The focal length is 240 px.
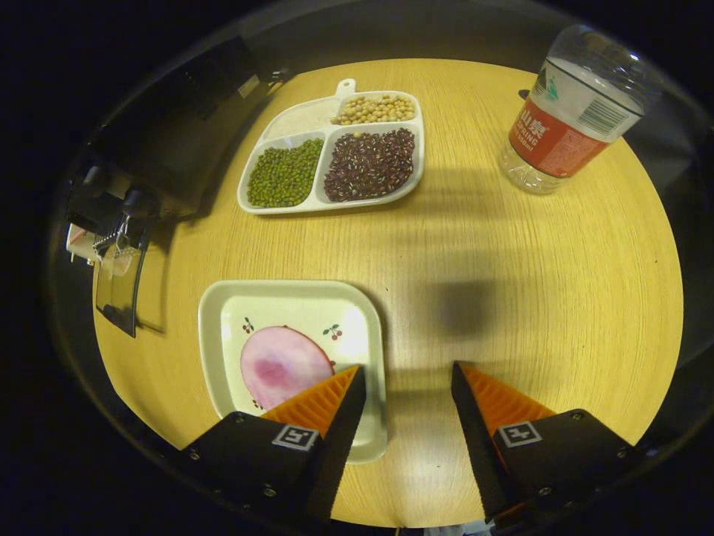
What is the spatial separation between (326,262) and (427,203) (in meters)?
0.08

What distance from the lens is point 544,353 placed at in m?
0.11

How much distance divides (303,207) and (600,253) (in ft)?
0.76

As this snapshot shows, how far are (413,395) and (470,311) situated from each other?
7.2 cm

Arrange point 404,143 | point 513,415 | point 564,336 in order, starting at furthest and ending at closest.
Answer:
point 404,143, point 564,336, point 513,415

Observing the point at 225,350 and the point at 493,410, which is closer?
the point at 493,410

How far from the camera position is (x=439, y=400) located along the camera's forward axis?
4.87 inches

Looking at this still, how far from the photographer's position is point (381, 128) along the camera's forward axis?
164mm

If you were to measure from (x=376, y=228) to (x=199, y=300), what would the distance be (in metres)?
0.18

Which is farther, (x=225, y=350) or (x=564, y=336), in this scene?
(x=225, y=350)

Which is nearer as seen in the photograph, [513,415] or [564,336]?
[513,415]

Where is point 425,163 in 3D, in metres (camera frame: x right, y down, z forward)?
(0.049, -0.092, 0.163)

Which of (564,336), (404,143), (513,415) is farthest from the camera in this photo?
(404,143)

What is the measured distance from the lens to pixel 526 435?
45 millimetres

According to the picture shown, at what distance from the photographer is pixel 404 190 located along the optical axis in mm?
145

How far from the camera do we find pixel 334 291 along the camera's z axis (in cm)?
15.0

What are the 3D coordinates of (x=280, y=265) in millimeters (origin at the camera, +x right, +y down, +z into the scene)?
(-57, -2, 170)

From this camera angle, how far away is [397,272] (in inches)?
5.86

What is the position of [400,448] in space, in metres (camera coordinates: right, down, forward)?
(0.022, 0.143, 0.120)

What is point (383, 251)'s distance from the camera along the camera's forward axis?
15.4 cm

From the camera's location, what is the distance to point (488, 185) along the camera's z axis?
0.15 metres

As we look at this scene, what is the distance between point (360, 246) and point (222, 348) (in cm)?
15.1
